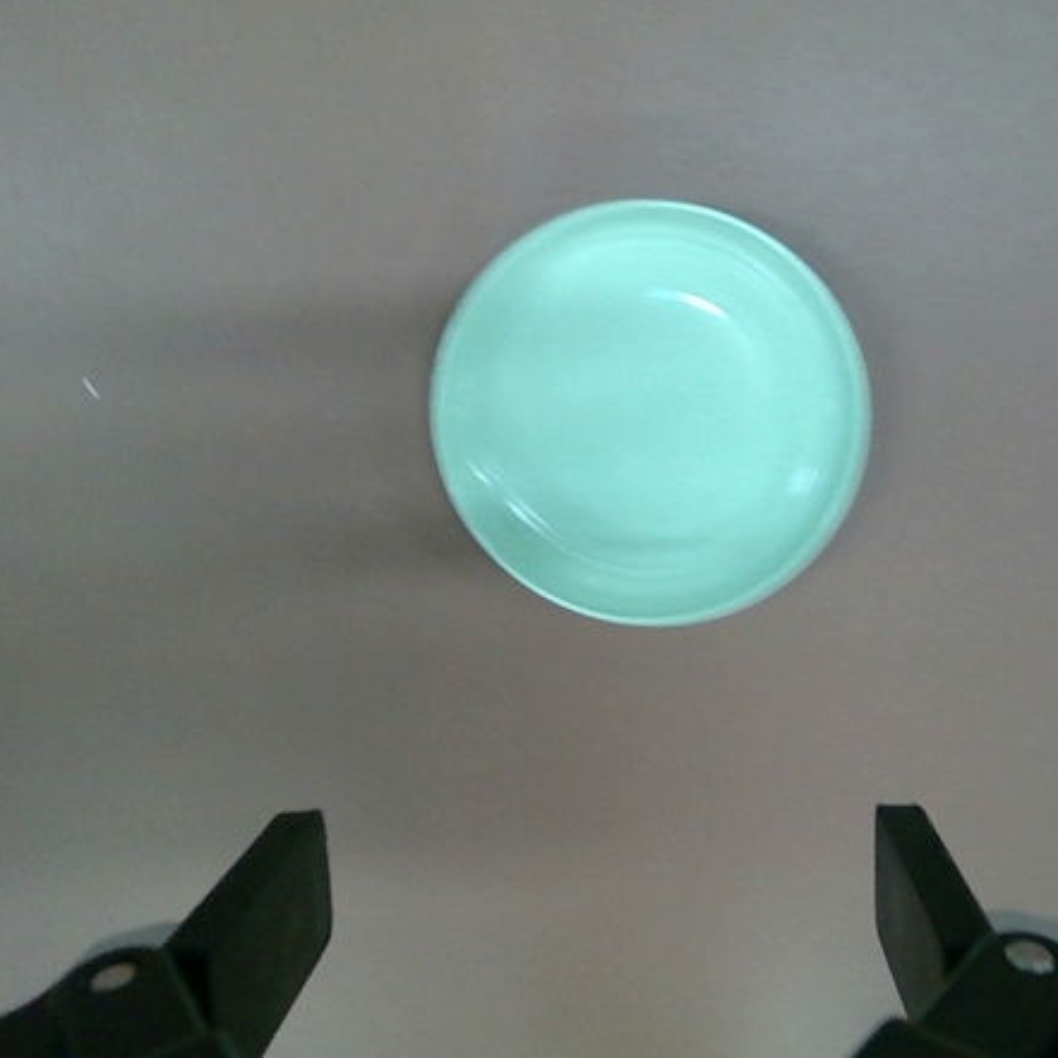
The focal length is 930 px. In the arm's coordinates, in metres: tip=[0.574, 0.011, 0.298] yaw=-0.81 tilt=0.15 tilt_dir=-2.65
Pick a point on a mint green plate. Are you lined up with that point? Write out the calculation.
Mint green plate: pixel (648, 416)
Where the gripper would land: (658, 454)
Offset right in the image ≈ -0.004 m
Offset up in the image ≈ 0.019 m
Image right, in the arm's axes = (cos(yaw), sin(yaw)) = (cos(-0.81), sin(-0.81)) = (0.689, -0.724)
Image up, in the arm's axes = (-sin(yaw), cos(yaw)) = (0.724, 0.689)
Move = offset right * image right + offset up * image up = -0.004 * (0.689, -0.724) + 0.019 * (0.724, 0.689) = (0.011, 0.016) m
Goal = tip + move = (0.574, 0.011) + (0.011, 0.016) = (0.585, 0.027) m
Length of the move = sqrt(0.011^2 + 0.016^2) = 0.019 m
Lined up (within 0.02 m)? 0.019 < 0.02, so yes
